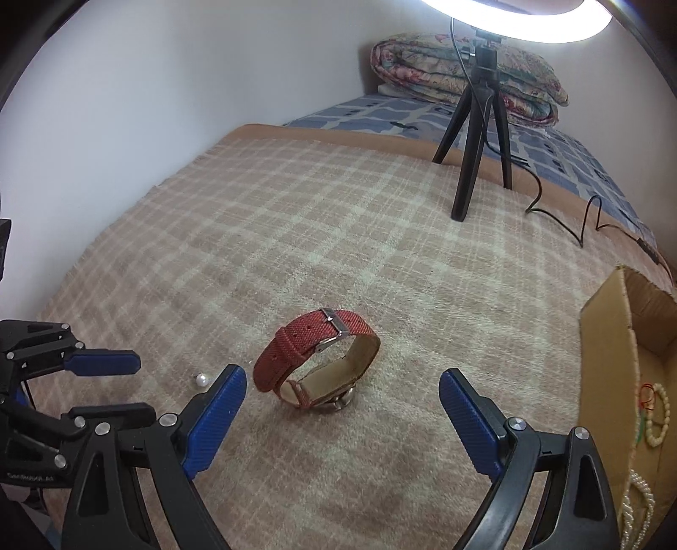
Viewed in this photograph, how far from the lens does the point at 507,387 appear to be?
0.436 ft

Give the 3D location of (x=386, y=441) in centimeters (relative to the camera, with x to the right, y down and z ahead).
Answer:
(2.5, 8.0, 12.3)

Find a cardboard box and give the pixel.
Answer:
(609, 339)

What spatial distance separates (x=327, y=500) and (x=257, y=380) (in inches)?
2.96

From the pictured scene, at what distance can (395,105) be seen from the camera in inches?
25.85

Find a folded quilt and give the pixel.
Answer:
[457, 74]

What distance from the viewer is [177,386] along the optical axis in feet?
0.49

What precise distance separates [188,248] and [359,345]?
0.677ft

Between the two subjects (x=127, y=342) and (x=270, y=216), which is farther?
(x=270, y=216)

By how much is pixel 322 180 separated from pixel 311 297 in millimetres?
180

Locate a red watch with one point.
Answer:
(315,360)

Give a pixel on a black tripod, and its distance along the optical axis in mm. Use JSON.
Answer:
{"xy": [478, 140], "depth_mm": 206}

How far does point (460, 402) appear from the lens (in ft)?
0.29

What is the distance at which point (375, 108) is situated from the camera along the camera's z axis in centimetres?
63.4

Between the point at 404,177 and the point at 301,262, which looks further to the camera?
the point at 404,177

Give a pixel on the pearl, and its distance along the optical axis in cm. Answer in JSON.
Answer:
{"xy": [202, 380], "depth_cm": 14.9}

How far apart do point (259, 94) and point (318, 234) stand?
51.7cm

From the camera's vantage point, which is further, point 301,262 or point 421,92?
point 421,92

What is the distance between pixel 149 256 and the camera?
0.23m

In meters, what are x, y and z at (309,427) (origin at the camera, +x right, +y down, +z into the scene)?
(-0.017, 0.074, 0.132)

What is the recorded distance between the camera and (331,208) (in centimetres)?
25.6

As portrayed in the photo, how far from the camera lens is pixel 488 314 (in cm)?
16.7
